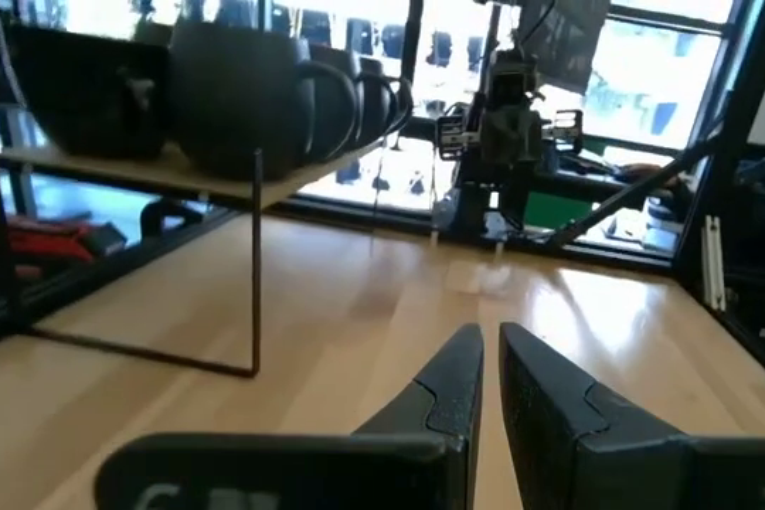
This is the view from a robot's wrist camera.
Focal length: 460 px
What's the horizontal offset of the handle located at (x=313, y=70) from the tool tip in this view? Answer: Left 4.2 in
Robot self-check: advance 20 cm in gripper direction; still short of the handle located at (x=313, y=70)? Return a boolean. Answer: True
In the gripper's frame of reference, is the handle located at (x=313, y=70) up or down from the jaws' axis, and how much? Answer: Up 2.8 in
